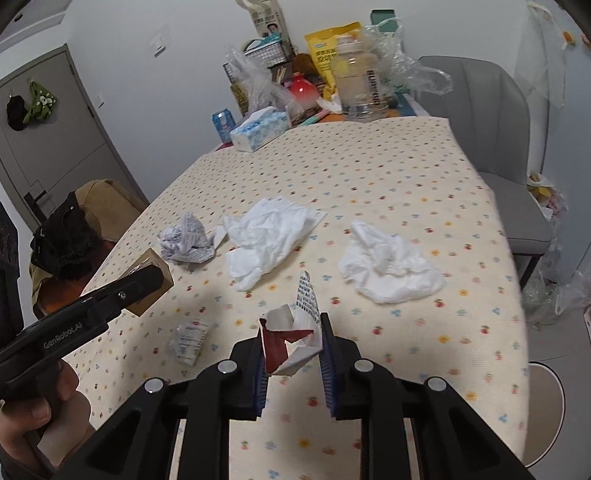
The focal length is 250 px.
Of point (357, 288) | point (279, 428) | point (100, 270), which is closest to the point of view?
point (279, 428)

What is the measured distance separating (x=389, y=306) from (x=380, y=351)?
0.040 m

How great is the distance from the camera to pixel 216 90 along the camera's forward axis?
1.008 meters

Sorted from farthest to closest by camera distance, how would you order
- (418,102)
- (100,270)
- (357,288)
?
(418,102) > (100,270) > (357,288)

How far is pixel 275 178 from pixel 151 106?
4.258 feet

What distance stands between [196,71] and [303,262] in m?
1.225

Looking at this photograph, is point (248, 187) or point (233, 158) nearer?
point (248, 187)

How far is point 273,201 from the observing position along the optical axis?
34.6 cm

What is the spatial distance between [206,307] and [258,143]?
45.3 cm

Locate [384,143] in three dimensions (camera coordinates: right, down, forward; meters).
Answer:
(0.165, -0.183, 0.414)

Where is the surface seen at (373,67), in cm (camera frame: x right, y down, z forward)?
(17.8, -40.1, 44.2)

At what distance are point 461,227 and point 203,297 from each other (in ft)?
0.966

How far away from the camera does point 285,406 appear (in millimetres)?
148

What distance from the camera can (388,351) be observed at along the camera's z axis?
0.158 meters

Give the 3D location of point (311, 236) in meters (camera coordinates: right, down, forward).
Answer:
(0.018, -0.004, 0.276)

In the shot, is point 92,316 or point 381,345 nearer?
point 92,316

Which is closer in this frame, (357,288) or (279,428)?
(279,428)

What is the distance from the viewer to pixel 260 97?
2.134 feet

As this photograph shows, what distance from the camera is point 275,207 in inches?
12.52

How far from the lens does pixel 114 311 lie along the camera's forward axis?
115 millimetres

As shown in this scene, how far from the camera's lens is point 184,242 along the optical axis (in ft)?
0.893

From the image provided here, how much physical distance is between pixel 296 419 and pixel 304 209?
20.5 cm

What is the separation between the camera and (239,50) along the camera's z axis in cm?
63.9
